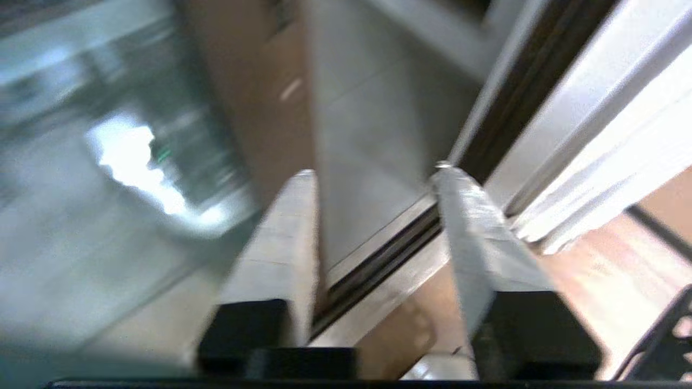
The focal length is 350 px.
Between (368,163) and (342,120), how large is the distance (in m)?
0.264

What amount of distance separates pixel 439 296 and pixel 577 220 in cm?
49.5

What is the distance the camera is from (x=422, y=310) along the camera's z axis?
1.194m

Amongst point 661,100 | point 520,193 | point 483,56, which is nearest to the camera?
point 661,100

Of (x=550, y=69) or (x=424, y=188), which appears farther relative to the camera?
(x=424, y=188)

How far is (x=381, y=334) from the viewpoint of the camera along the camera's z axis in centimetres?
115.4

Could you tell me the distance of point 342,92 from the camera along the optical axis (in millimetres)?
1715

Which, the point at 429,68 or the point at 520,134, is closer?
the point at 520,134

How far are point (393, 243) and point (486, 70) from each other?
0.904m

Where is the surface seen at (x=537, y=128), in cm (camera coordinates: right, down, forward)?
(47.8, -17.8, 87.2)

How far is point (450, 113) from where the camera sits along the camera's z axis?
166.6 centimetres

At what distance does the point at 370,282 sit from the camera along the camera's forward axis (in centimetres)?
124.4

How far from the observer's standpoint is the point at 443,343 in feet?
3.758

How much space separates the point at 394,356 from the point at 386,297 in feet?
0.619

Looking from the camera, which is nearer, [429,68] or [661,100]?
[661,100]

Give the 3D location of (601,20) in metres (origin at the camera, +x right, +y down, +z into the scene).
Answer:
(0.469, -0.331, 0.635)

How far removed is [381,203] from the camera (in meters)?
1.433

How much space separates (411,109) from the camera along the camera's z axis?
167.2 centimetres

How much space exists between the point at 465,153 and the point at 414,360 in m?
0.676

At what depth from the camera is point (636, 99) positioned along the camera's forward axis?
0.684 meters

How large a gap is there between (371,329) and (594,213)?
759 millimetres

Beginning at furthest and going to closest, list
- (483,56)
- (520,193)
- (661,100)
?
(483,56), (520,193), (661,100)

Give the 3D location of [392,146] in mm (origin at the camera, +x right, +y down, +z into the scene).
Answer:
(206, -241, 1572)
